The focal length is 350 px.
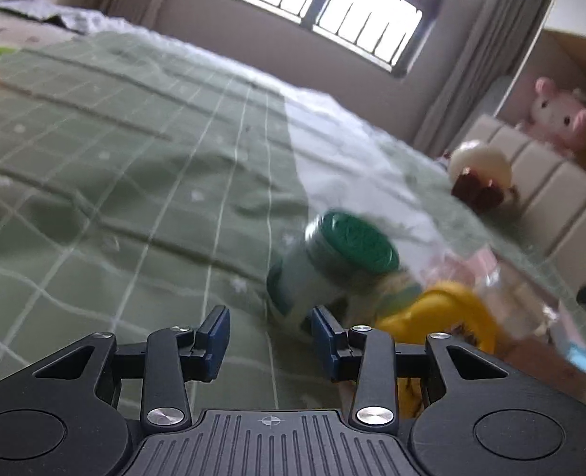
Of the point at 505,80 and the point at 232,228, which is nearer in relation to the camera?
the point at 232,228

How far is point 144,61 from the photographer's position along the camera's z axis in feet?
2.118

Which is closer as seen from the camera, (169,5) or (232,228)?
(232,228)

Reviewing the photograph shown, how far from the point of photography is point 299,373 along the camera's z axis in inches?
8.54

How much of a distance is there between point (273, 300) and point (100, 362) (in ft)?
0.593

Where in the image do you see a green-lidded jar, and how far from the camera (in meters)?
(331,265), 0.222 meters

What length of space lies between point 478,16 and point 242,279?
2.370 meters

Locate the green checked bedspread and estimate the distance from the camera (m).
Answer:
(79, 180), 0.239 m

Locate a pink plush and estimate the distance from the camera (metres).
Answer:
(563, 113), 1.113 metres

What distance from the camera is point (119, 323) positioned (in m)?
0.181

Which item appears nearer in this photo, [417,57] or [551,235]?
[551,235]

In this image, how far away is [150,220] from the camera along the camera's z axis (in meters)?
0.263

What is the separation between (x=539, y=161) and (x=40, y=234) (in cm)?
129.8

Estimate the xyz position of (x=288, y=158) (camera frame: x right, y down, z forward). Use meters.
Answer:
(-0.007, -0.123, 0.541)

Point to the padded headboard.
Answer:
[578,199]

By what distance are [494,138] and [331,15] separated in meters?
1.285

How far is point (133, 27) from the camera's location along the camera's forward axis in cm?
97.0

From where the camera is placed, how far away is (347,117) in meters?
1.162

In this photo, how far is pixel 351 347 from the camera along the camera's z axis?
107 mm

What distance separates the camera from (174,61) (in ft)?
2.418

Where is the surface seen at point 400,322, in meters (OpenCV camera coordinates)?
(0.079, 0.062, 0.247)
